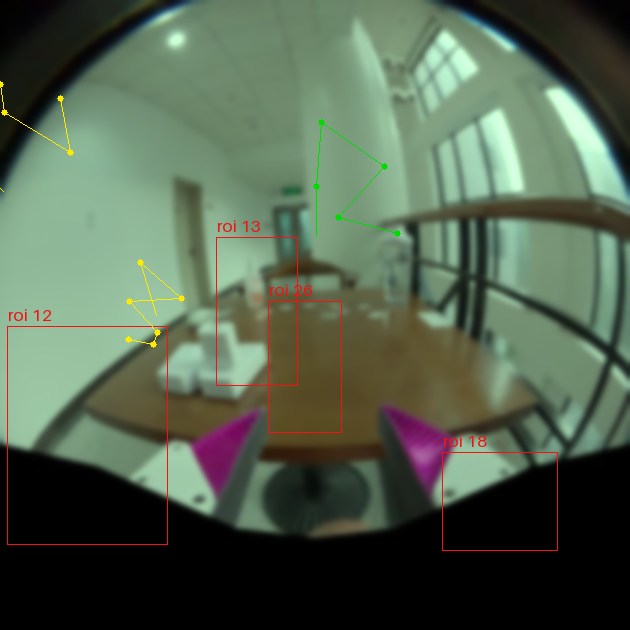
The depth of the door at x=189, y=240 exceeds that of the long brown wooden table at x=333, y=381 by 3.14 m.
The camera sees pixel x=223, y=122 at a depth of 2.90 m.
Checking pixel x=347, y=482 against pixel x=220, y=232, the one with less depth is pixel x=347, y=482.
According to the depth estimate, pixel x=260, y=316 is 0.63 m from the camera.
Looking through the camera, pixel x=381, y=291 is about 0.80 m away.
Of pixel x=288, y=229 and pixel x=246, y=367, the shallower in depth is pixel x=246, y=367.
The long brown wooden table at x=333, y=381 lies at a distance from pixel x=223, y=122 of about 4.45 m.
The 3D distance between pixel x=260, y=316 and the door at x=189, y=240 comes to 3.60 m.
